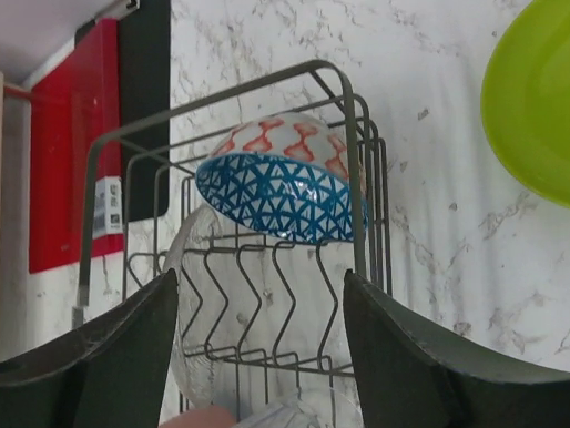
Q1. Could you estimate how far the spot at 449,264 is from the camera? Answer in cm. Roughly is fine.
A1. 30

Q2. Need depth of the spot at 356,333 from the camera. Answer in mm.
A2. 128

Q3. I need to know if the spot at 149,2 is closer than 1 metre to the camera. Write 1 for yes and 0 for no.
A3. 1

